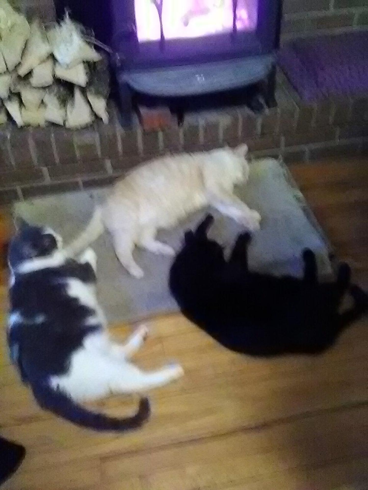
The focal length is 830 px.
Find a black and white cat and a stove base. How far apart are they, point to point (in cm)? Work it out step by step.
Black and white cat: at (69, 333), depth ~ 213.7 cm
Stove base: at (196, 80), depth ~ 256.8 cm
Offset in the image plane ~ 81.2 cm
Depth offset = 256.8 - 213.7 = 43.1 cm
Total distance = sqrt(offset in the image plane**2 + depth offset**2) = sqrt(81.2**2 + 43.1**2) = 91.9 cm
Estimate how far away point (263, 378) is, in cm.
223.2
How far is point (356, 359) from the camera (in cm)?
226.5
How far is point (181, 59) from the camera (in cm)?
255.5
